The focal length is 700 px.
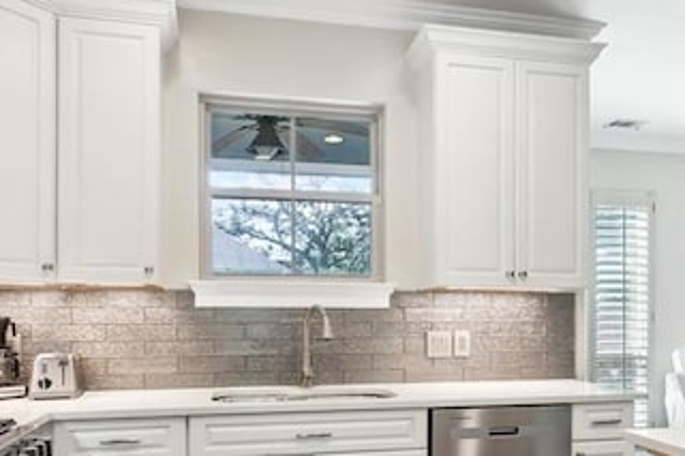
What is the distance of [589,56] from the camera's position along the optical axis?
3.33 metres

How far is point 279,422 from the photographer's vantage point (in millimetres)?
2649

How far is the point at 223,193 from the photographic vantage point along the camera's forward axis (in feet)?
11.0

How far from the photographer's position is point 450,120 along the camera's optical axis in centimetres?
318

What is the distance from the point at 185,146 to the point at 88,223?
616mm

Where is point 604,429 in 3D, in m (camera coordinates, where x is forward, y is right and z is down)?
(2.86, 1.13, 0.86)

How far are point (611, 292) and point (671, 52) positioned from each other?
2.40m

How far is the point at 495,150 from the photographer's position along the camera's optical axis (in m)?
3.20

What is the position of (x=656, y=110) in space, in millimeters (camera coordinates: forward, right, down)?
(5114, 2296, -848)

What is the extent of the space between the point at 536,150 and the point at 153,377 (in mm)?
2007

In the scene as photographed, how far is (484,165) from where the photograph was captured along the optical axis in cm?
319

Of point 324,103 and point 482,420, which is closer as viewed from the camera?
point 482,420

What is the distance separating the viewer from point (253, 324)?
10.6 ft

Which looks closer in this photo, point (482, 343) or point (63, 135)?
point (63, 135)

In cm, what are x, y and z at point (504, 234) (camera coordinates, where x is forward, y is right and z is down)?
(317, 74, 3)

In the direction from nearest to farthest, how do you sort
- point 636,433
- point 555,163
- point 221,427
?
point 636,433 < point 221,427 < point 555,163

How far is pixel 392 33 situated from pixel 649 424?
4.16 meters

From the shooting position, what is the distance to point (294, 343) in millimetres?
3243

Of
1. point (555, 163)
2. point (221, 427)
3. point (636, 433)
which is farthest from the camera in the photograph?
point (555, 163)

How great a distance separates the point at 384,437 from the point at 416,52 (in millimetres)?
1762

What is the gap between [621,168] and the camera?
5994mm

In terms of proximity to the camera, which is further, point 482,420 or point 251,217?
point 251,217

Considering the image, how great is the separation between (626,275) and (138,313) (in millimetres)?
4274
